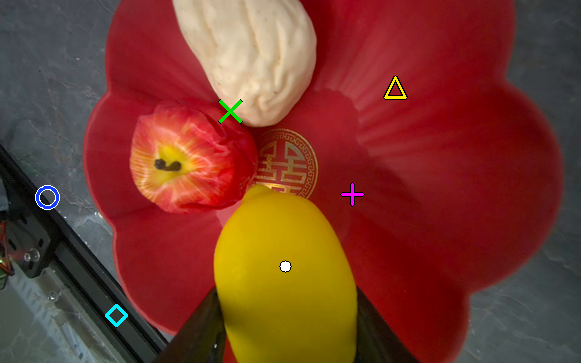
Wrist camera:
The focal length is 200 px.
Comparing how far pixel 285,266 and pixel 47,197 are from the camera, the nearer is pixel 285,266.
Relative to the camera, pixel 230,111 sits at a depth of 11 cm.
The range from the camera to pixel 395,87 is 12 cm.
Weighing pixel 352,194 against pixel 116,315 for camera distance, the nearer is pixel 352,194.
